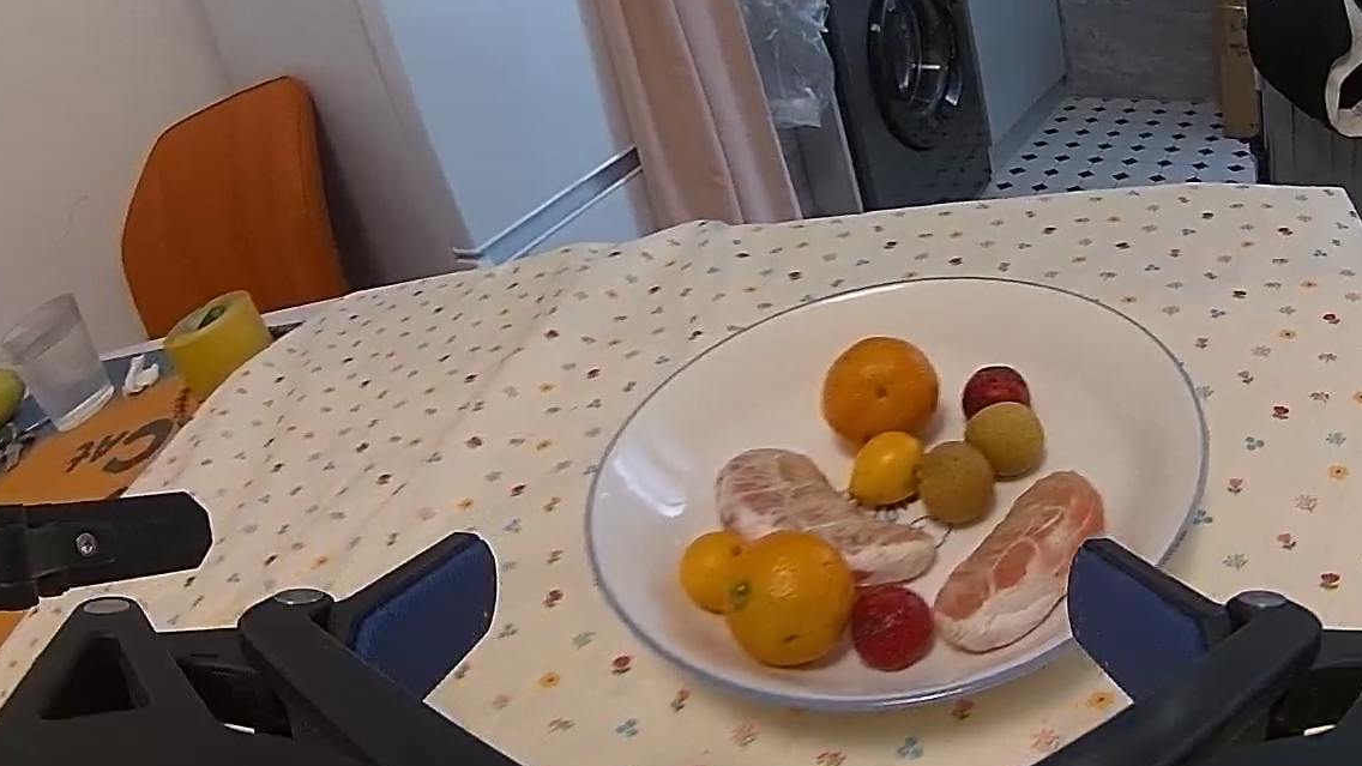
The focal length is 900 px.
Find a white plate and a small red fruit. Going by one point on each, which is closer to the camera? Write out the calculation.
White plate: at (1114, 399), depth ≈ 29.7 cm
Small red fruit: at (887, 616), depth ≈ 24.0 cm
Comparison: 24.0 < 29.7
Answer: small red fruit
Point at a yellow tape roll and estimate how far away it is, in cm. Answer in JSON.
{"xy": [222, 335], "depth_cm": 55.2}
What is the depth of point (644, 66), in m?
1.250
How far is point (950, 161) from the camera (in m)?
2.040
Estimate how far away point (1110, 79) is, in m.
2.568
